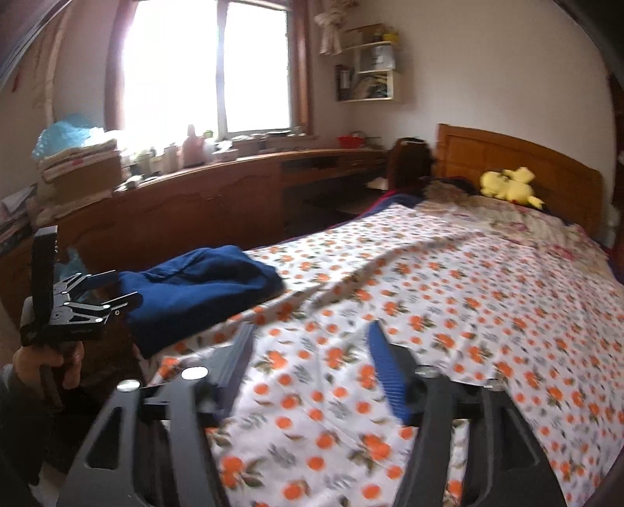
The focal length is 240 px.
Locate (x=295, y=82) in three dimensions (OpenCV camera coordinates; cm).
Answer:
(-13.9, -151.8, 155.7)

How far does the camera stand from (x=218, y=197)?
103.0 centimetres

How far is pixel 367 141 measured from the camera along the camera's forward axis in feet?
6.665

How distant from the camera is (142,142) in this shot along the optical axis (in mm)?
1031

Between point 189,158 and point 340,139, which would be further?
point 340,139

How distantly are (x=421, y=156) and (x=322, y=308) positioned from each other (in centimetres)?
139.4

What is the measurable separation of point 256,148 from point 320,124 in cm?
70.8

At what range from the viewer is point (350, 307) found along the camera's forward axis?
0.483 m

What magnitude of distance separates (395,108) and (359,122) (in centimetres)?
41.8

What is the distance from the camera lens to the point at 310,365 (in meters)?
0.356

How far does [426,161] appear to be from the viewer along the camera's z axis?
1514 mm

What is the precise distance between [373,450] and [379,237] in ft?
2.319

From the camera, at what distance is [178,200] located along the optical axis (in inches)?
35.00

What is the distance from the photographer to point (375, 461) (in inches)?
8.22

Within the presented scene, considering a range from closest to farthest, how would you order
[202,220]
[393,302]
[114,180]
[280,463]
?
[280,463], [393,302], [114,180], [202,220]

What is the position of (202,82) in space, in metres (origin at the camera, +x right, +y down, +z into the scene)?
(-0.733, -1.227, 1.137)

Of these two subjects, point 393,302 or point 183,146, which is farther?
point 183,146

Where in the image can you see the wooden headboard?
[518,160]

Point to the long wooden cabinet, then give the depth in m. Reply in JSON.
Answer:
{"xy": [203, 210], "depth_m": 0.995}
